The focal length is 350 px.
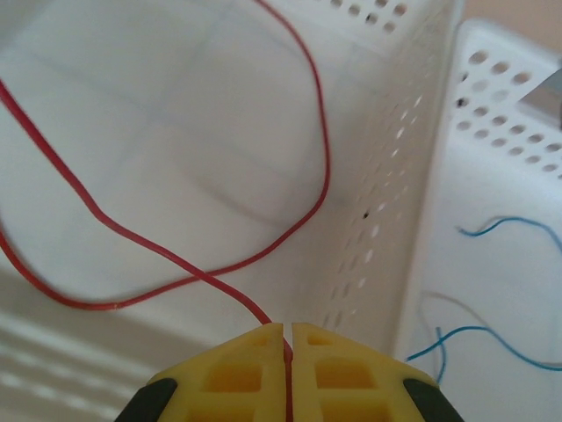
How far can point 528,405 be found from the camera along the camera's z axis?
0.21 m

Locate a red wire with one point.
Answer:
[327,150]

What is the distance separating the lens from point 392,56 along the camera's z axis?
258 millimetres

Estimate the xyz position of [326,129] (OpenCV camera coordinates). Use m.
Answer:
(0.031, -0.058, 0.238)

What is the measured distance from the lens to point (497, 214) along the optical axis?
0.815 feet

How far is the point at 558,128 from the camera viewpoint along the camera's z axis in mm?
220

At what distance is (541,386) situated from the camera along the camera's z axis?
0.21 meters

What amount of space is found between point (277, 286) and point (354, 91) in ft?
0.51

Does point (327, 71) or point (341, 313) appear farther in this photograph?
point (327, 71)

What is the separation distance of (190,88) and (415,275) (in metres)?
0.18

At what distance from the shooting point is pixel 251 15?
0.26 metres

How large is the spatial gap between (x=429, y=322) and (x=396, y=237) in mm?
93

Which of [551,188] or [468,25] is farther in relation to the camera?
[551,188]

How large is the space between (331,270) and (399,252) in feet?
0.22

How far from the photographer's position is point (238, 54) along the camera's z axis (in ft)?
0.80

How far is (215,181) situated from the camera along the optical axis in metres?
0.21

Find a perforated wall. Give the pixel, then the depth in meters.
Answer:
(386,176), 0.187 meters

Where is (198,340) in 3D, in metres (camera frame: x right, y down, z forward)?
(-0.042, 0.065, 0.179)
